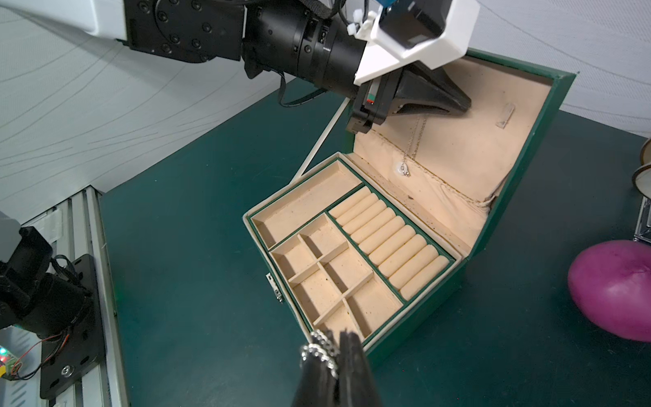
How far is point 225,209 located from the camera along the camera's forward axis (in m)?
0.495

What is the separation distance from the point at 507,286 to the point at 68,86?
76.2 cm

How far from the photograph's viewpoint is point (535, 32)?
1.436 feet

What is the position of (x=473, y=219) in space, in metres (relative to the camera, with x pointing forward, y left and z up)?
(0.285, -0.154, -0.015)

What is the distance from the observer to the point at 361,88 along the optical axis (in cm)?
22.9

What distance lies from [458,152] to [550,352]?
0.206 meters

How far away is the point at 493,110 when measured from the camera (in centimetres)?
24.0

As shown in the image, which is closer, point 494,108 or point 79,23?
point 79,23

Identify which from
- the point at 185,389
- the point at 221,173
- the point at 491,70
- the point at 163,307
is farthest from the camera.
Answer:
the point at 221,173

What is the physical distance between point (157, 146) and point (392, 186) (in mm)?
563

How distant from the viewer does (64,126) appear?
20.68 inches

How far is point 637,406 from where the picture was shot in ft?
0.783

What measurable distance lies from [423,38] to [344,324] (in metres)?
0.245

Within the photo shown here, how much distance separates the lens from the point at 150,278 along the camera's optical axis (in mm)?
433

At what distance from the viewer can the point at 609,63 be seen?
38.9 centimetres

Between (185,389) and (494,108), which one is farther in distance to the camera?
(185,389)

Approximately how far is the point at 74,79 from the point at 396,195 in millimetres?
605

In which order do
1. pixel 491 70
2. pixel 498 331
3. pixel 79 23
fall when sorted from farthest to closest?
pixel 498 331
pixel 491 70
pixel 79 23

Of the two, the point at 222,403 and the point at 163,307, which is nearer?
the point at 222,403

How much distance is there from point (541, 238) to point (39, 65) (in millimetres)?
814

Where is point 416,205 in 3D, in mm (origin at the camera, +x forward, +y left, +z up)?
(344, -115, -2)

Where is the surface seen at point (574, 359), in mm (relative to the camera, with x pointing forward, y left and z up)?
(267, -241, -141)

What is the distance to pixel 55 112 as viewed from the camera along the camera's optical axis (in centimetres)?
50.9
